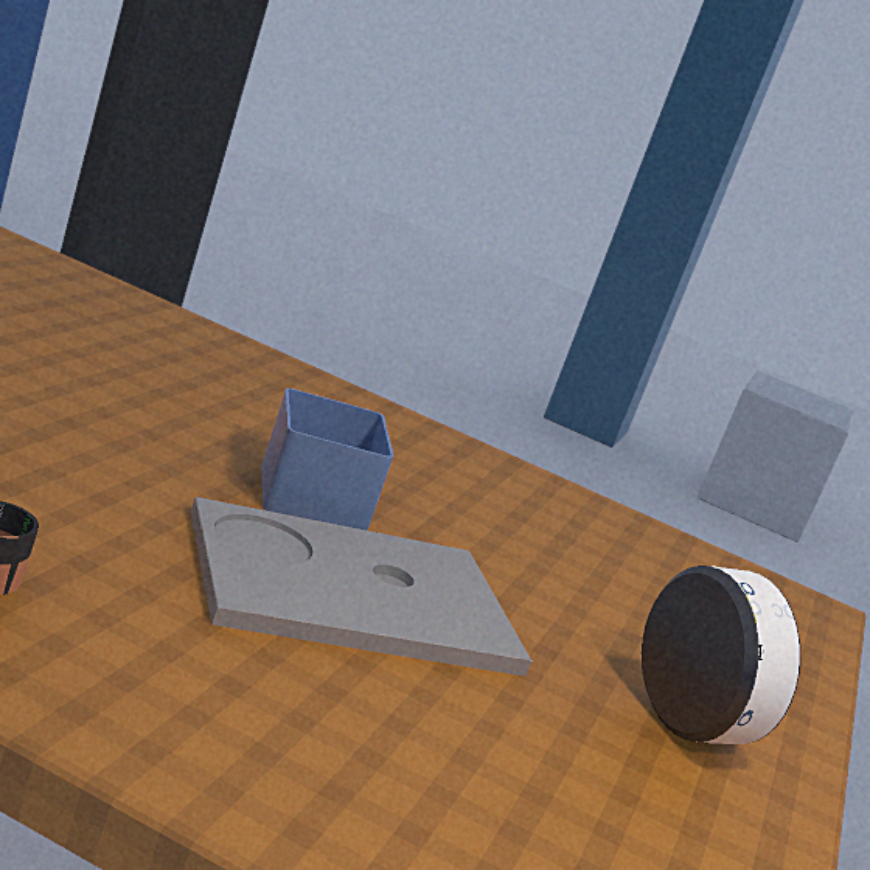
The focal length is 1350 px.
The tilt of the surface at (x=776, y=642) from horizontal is 49°.
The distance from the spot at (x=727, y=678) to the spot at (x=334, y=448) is 9.6 inches.
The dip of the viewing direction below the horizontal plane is 18°.
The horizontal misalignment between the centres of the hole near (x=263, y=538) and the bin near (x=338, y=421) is 3.9 inches.
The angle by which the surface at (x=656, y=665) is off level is 90°.
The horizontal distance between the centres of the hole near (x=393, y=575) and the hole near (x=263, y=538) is 2.8 inches.
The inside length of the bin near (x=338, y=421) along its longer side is 2.7 inches.
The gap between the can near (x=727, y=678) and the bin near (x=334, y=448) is 6.5 inches.
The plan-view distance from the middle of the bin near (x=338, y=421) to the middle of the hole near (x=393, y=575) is 4.1 inches.
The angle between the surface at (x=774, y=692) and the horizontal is 81°.
